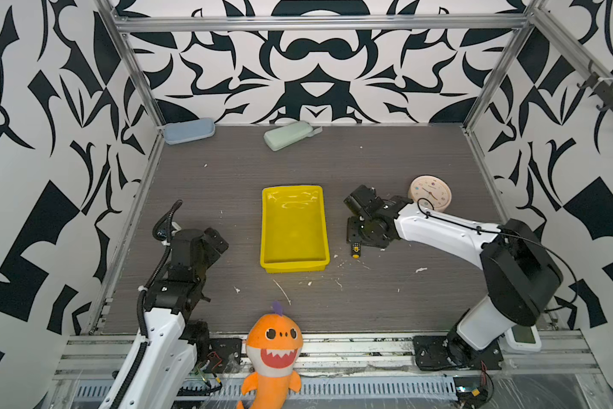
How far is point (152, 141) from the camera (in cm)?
124.5
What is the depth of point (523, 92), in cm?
98.5
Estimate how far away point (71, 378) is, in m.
0.727
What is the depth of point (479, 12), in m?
0.955
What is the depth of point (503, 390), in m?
0.710
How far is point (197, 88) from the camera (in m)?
1.151
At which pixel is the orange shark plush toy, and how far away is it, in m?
(274, 342), 0.696 m
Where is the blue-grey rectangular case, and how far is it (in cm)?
(180, 132), 119.0 cm
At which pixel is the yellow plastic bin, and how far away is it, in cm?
(294, 239), 93.8 cm
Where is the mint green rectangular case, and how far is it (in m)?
(276, 139), 1.164 m
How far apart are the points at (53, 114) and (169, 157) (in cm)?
45.7
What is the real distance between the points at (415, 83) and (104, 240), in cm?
111.0
